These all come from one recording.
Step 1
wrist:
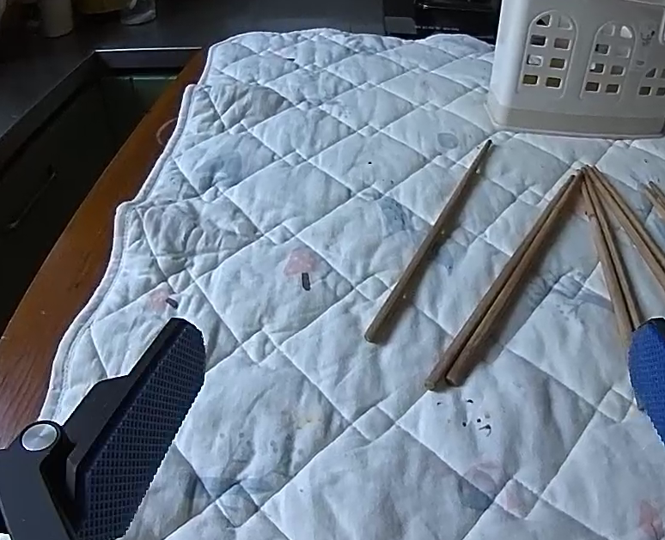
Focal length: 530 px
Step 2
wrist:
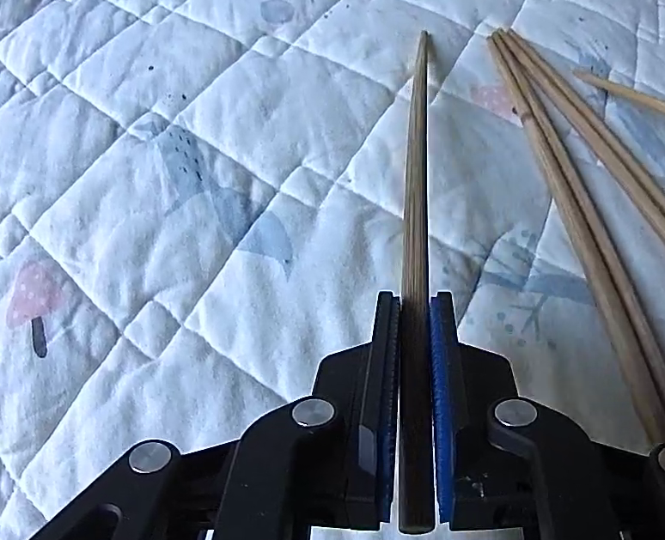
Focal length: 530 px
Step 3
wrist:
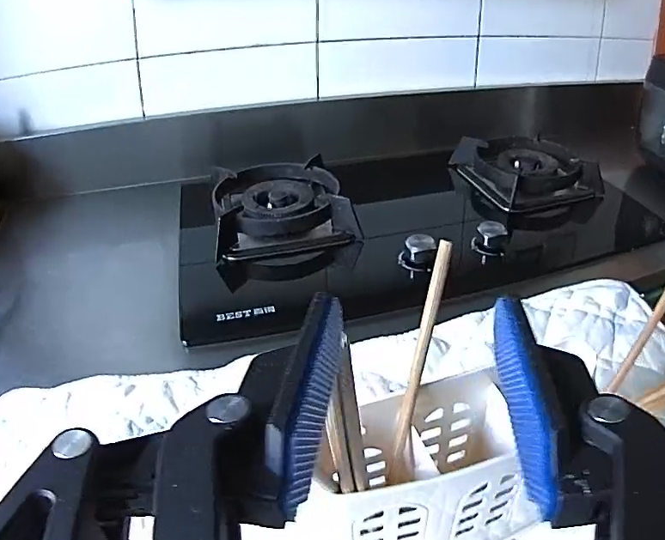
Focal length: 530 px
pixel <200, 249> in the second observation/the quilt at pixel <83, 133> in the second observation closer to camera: pixel <200, 249> in the second observation
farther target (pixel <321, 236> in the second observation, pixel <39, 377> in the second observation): pixel <321, 236> in the second observation
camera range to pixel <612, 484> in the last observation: 64 mm
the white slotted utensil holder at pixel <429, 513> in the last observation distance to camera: 288 mm
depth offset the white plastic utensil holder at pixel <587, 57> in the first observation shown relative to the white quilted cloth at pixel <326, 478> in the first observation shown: 175 mm
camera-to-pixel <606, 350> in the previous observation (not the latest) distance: 162 mm
